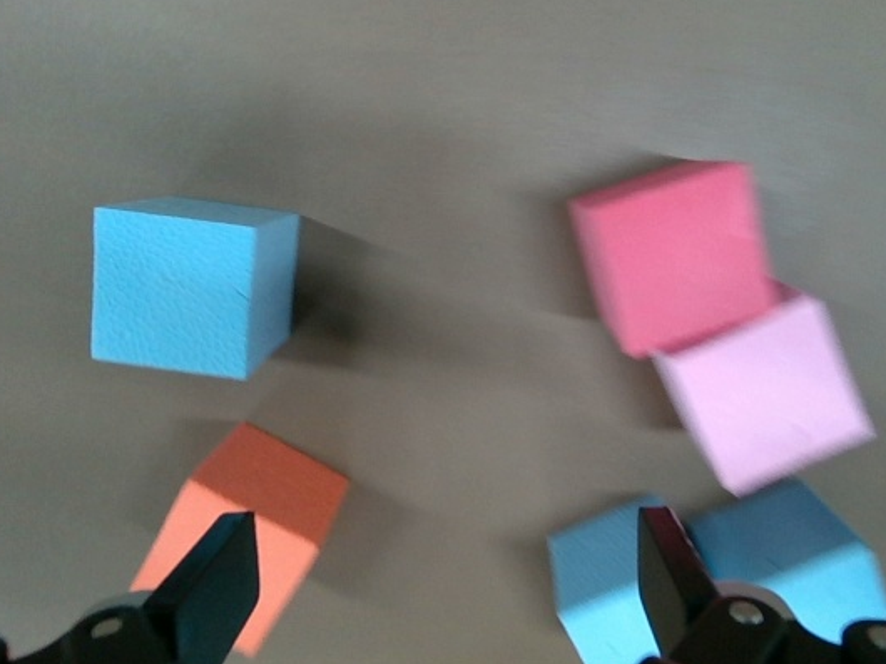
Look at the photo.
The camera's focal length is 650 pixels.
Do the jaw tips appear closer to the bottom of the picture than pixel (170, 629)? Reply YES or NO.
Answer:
NO
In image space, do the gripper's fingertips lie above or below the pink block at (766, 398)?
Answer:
below
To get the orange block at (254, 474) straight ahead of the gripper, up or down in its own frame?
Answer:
down
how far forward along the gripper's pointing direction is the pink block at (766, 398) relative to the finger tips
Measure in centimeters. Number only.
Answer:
9.0
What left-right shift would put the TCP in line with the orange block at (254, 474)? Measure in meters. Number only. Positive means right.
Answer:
-0.093
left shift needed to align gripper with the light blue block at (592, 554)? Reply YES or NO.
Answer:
NO
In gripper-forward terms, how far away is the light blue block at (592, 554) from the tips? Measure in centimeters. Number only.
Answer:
12.6
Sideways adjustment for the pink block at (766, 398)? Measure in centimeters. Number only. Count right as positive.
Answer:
+12.0
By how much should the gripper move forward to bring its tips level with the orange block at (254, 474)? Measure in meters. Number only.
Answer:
0.120
